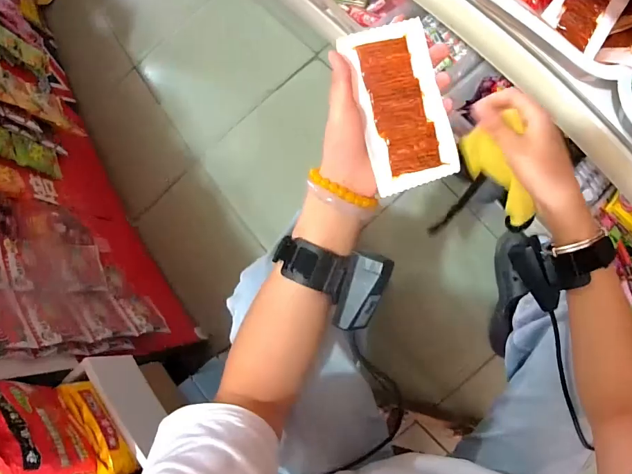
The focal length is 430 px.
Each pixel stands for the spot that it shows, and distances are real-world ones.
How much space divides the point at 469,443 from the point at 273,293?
345 millimetres

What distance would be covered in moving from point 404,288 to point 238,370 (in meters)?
0.591

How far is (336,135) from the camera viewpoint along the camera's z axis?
33.9 centimetres

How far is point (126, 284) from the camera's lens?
2.495ft

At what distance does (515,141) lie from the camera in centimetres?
31.3

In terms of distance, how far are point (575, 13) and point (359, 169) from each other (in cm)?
30.9

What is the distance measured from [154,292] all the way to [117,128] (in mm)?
510

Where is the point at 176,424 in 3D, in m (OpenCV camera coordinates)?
(-0.124, 0.167, 0.335)

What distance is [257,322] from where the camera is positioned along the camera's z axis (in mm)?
372

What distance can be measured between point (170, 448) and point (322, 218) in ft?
0.777

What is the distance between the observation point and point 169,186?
0.968m

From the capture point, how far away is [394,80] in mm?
337

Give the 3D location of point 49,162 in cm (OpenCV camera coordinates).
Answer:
(-56.7, -13.3, 75.9)

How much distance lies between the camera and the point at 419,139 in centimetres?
35.1

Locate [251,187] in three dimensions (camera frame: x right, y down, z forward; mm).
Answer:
(-154, -115, 1000)

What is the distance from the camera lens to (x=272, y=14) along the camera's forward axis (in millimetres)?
993

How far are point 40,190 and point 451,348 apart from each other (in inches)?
34.98

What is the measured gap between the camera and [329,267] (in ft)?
1.209
